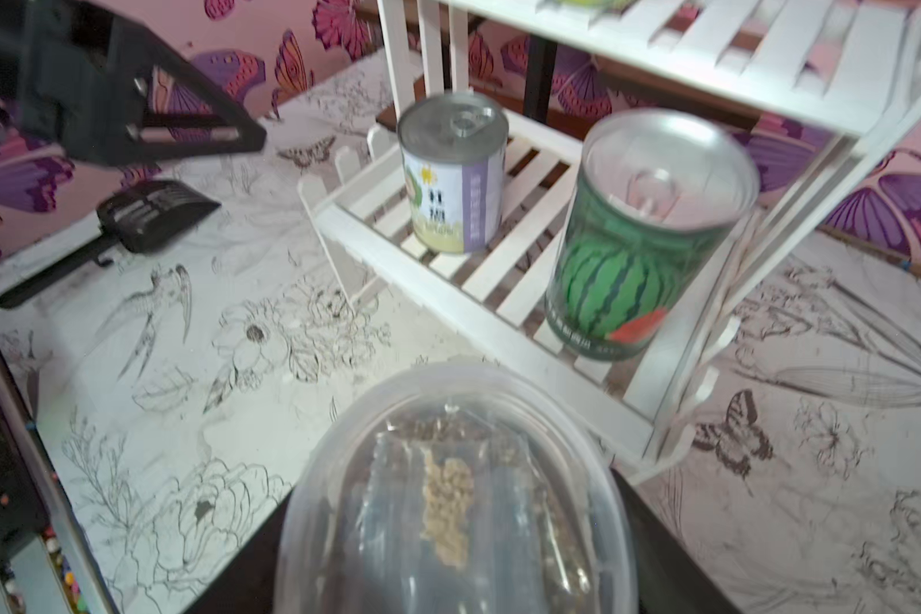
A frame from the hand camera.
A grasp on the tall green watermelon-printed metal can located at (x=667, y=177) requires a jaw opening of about 7 centimeters.
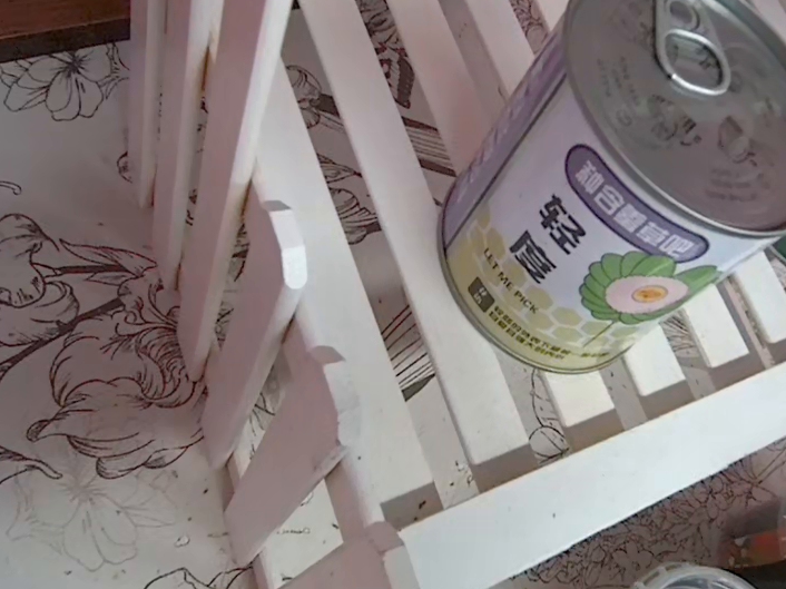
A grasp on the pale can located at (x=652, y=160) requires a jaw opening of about 6 centimeters.
